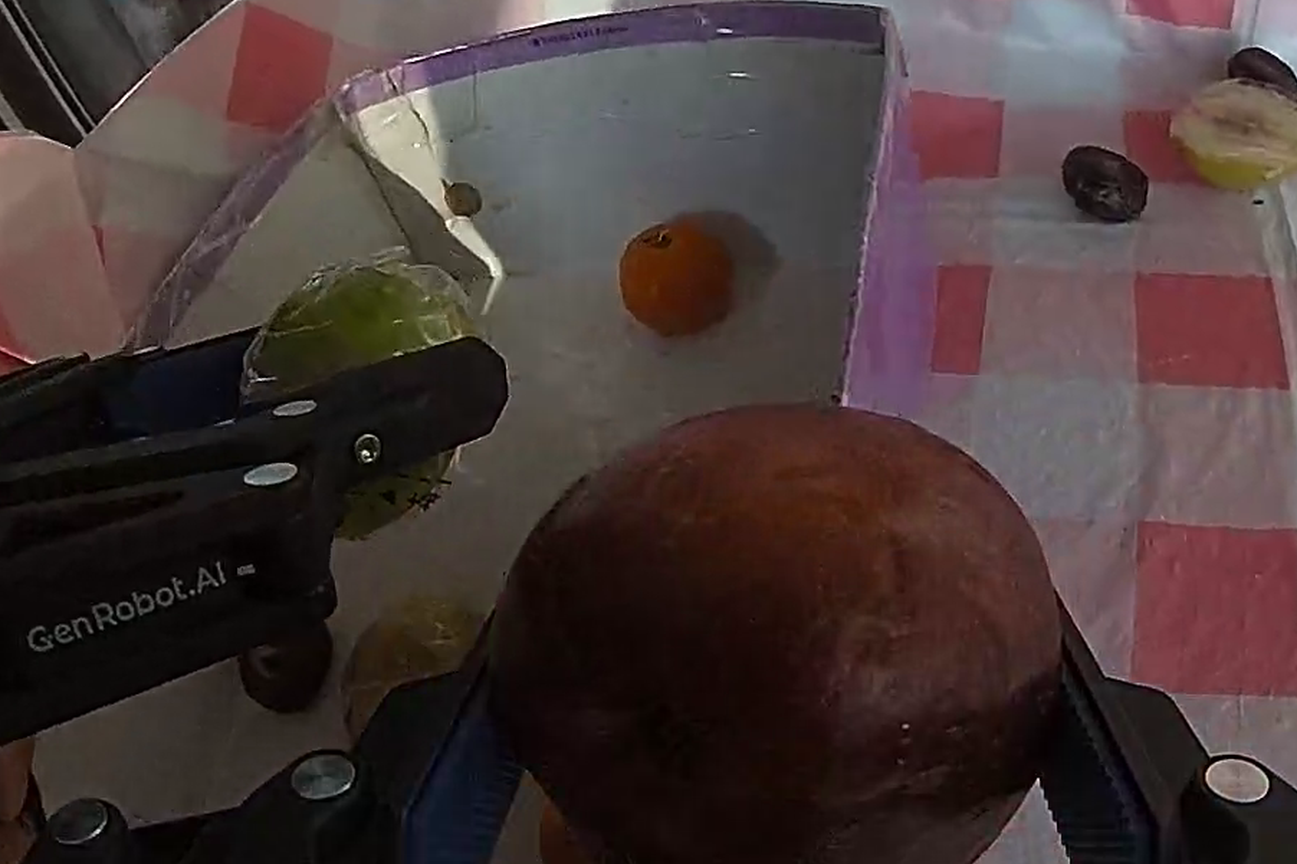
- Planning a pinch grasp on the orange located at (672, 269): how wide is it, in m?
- Approximately 0.043 m.
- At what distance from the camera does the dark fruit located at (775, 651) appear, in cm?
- Approximately 8.3 cm.
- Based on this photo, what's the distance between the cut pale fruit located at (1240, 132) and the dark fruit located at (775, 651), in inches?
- Approximately 12.9 in.
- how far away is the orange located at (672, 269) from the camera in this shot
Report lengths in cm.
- Approximately 32.6 cm.
